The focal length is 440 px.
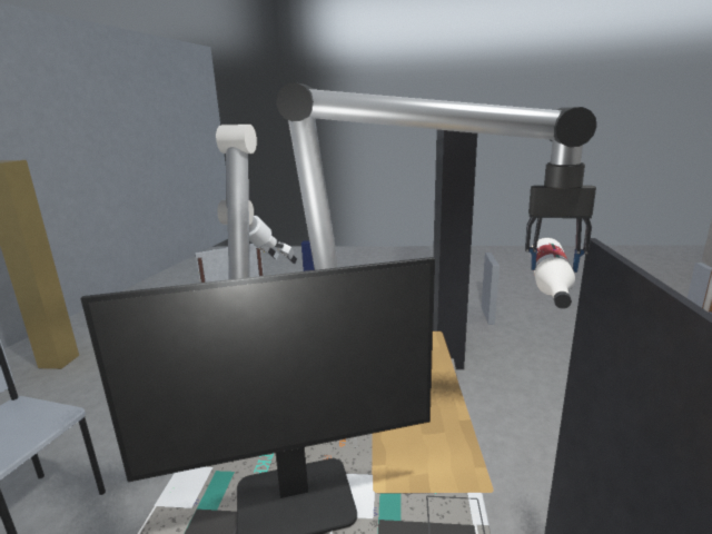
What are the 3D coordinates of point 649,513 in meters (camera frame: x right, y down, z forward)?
(0.593, 0.498, 0.897)

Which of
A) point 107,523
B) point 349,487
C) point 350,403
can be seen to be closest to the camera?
point 350,403

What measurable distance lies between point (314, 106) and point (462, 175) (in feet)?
5.962

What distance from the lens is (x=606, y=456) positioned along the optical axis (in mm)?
1080

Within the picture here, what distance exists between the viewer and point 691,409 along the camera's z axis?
76.7 centimetres

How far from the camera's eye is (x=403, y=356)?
814mm

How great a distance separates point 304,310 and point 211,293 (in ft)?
0.491

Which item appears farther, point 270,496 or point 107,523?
point 107,523

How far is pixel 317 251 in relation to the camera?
3.264 feet

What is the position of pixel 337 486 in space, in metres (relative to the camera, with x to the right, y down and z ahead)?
(-0.037, 0.438, 0.883)

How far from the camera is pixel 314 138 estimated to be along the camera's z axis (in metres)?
0.924

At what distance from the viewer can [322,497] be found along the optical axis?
859 mm

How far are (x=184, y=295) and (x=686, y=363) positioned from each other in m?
0.860

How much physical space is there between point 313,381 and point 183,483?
397 millimetres

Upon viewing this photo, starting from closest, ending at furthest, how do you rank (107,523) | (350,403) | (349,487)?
(350,403) < (349,487) < (107,523)

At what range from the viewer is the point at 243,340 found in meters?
0.727

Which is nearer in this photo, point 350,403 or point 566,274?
point 350,403

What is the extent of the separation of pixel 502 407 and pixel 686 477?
189.2cm

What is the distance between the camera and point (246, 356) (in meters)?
0.738

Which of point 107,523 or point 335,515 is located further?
point 107,523

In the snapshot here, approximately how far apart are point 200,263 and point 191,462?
218.1 cm

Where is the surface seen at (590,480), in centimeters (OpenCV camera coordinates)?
(62.0, 56.4, 117.4)

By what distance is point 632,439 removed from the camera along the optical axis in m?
0.961
